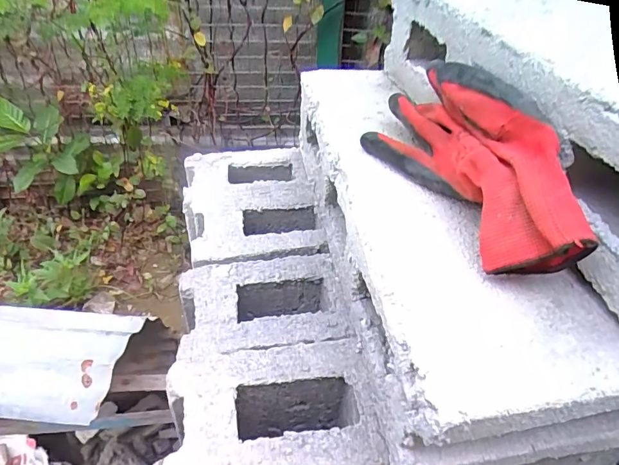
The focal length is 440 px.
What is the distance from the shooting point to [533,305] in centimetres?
25.1

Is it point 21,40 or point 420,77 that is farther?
point 21,40

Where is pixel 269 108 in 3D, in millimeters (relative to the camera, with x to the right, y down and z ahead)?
(-144, -446, 1565)

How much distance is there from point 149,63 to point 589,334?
1473 mm

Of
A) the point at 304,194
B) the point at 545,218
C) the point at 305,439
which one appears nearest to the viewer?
the point at 545,218

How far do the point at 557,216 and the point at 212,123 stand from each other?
1.465 metres

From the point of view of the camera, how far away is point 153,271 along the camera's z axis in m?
1.561

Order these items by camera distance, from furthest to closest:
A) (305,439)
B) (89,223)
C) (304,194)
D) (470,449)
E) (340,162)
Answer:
(89,223) > (304,194) > (340,162) > (305,439) > (470,449)

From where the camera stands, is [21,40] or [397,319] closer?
[397,319]

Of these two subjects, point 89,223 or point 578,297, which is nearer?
point 578,297

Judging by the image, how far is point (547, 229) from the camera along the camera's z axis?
0.223 m

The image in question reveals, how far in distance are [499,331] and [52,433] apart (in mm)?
1376

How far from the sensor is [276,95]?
1524mm

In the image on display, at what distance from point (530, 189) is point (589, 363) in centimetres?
9.5

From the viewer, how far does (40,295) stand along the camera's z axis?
131.1cm

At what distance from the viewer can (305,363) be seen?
32.1 centimetres

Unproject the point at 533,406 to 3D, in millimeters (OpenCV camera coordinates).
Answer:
(106, 82, 207)

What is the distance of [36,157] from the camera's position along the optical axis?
4.938ft

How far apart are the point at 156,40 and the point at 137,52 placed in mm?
106

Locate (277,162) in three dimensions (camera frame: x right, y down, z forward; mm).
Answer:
(-39, -85, 530)

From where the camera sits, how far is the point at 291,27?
4.410 feet

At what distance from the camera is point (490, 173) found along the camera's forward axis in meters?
0.265

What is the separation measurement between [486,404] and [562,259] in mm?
90
